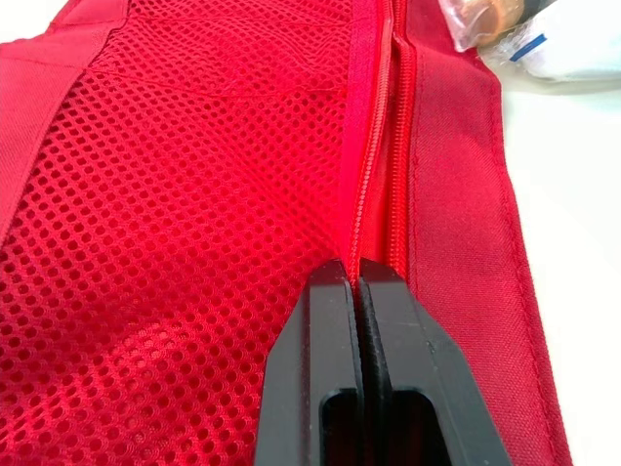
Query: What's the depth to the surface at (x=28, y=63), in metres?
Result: 0.142 m
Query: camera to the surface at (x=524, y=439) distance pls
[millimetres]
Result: 84 mm
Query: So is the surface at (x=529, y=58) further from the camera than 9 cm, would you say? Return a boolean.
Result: true
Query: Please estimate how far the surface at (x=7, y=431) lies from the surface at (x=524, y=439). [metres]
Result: 0.114 m
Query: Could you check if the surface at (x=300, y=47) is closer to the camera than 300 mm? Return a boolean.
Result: true
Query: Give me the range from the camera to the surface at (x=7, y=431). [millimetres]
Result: 83 mm
